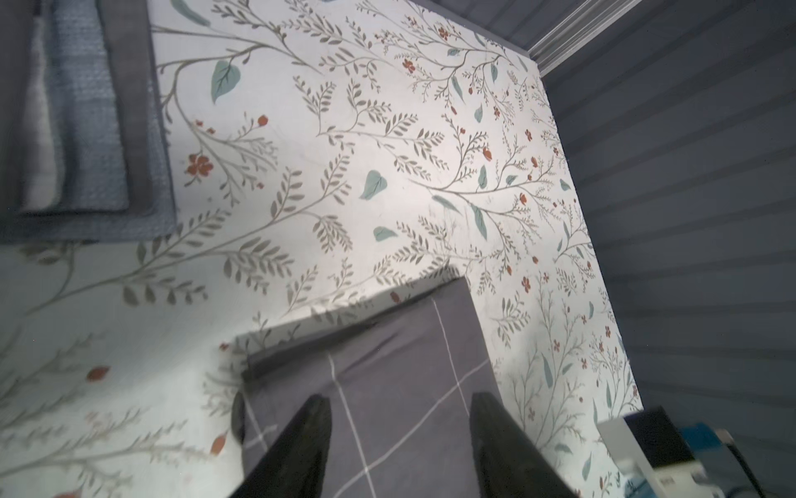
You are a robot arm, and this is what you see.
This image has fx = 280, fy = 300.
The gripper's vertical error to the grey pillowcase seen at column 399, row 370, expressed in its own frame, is 70 mm down.
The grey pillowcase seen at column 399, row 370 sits 102 mm from the gripper's fingertips.
